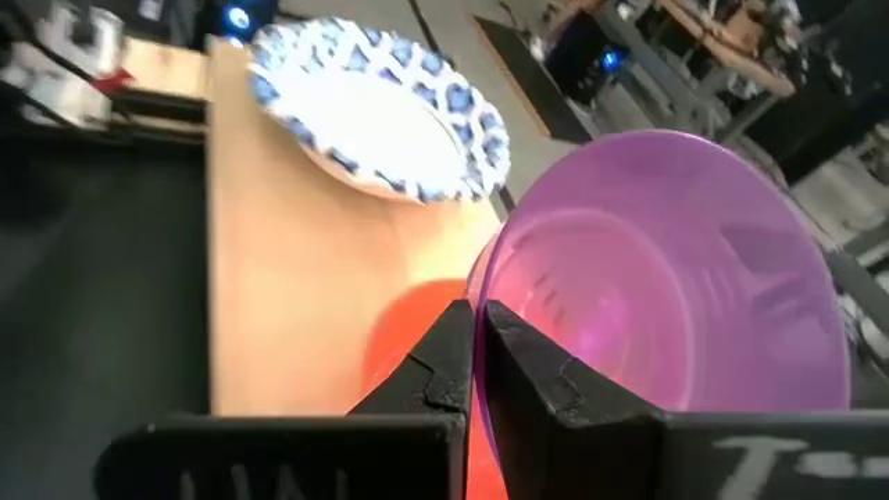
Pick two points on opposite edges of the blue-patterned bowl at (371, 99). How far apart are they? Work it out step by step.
Actual size ≈ 15.9 cm
Opposite edges: (253, 58), (509, 167)
Size in the image = √((509 − 253)² + (167 − 58)²) = 278 px
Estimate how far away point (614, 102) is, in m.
3.279
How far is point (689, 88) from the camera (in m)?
2.592
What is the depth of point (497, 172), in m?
0.279
